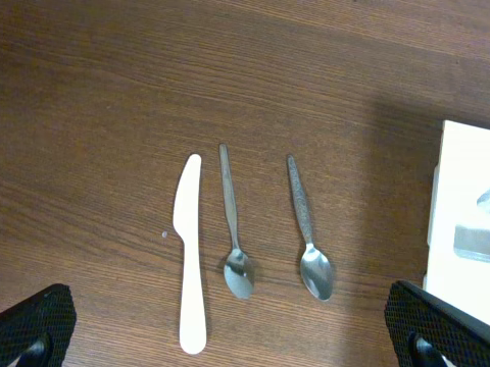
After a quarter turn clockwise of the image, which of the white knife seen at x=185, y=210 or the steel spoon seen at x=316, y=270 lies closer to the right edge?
the white knife
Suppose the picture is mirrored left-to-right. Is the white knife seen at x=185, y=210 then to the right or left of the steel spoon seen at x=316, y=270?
right
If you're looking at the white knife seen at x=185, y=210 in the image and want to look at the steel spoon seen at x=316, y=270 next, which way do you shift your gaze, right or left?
right
